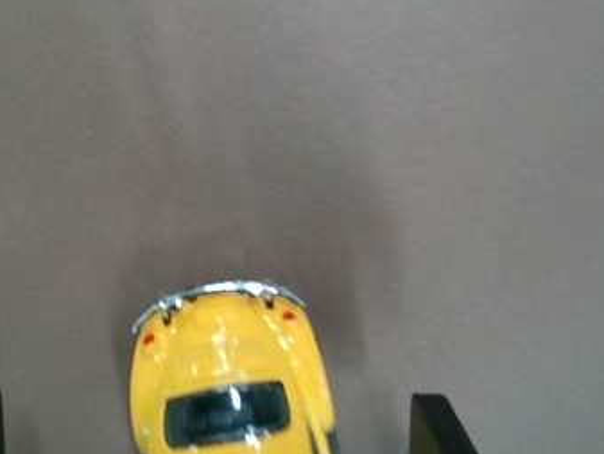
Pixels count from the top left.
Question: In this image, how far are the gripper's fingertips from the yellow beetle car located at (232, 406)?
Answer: ~0.019 m

